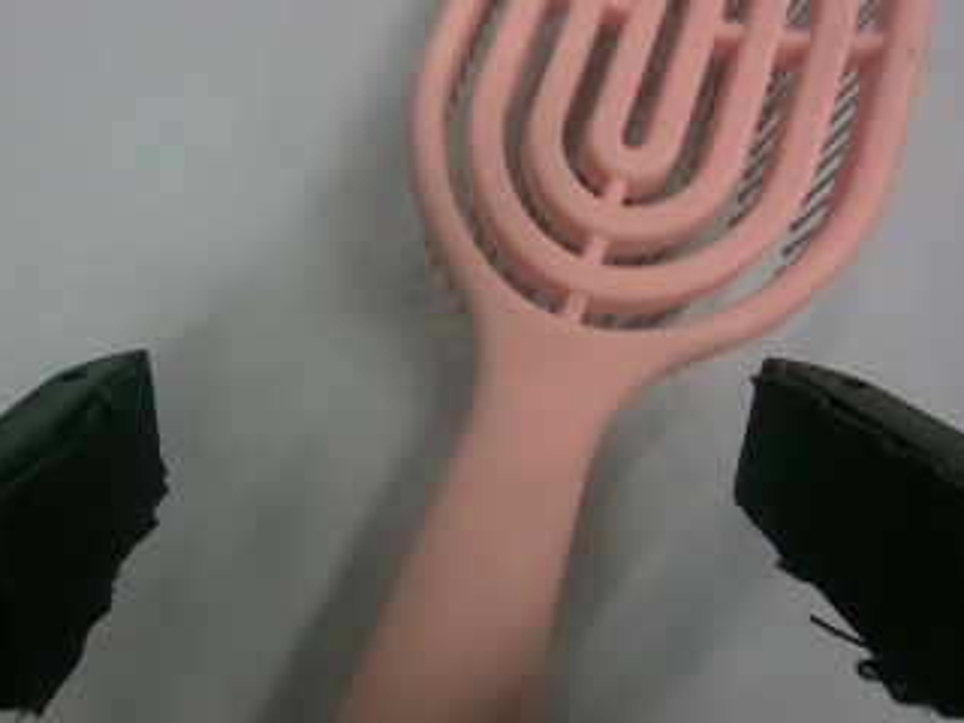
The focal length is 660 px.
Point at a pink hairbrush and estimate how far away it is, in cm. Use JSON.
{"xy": [658, 155], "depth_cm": 10.4}
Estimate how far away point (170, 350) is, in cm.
13.2
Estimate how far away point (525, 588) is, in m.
0.09
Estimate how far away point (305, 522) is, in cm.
12.2
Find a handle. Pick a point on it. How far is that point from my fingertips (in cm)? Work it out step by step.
Where the fingertips would meet: pixel (444, 405), depth ~ 11.4 cm
Handle: pixel (456, 652), depth ~ 8.8 cm
Ahead = object depth - fingertip depth = 8.8 - 11.4 = -2.6 cm
Right of the fingertips ~ 0.0 cm
Down from the fingertips ~ 3.2 cm
Distance = sqrt(ahead**2 + right**2 + down**2) = sqrt((-2.6)**2 + 0.0**2 + 3.2**2) = 4.1 cm
